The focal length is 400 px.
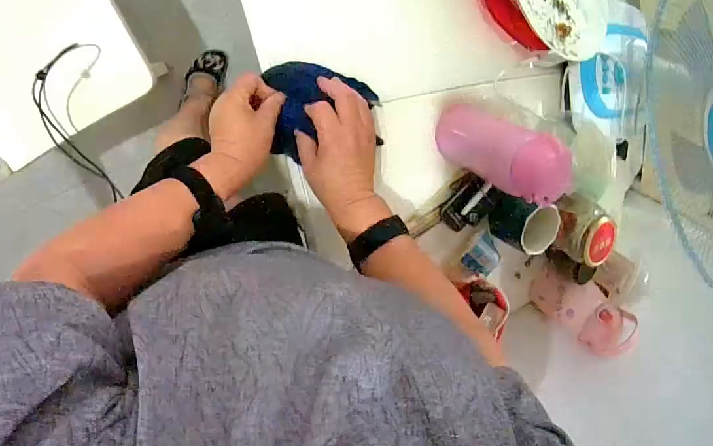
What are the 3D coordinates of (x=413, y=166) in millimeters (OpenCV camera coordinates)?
(80, -78, 546)

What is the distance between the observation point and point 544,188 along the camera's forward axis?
0.385 m

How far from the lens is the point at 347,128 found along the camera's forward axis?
0.422m

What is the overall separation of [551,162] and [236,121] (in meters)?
0.325

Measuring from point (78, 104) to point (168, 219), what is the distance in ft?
1.726

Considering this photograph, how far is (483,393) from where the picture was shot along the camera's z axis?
23.1 centimetres

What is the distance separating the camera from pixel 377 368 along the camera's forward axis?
212 mm

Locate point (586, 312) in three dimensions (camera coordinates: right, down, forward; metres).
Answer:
(0.412, 0.144, 0.613)

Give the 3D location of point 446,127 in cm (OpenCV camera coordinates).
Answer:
(12.2, -12.5, 51.3)

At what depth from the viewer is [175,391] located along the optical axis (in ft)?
0.531

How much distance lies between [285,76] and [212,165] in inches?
5.77

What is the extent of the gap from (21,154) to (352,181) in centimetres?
69.2

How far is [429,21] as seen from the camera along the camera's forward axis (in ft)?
1.562

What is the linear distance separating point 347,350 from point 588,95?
579 millimetres

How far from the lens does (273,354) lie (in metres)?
0.190

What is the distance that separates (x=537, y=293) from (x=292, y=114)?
1.911 ft

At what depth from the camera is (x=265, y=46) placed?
0.431m

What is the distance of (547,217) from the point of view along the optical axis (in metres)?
0.573
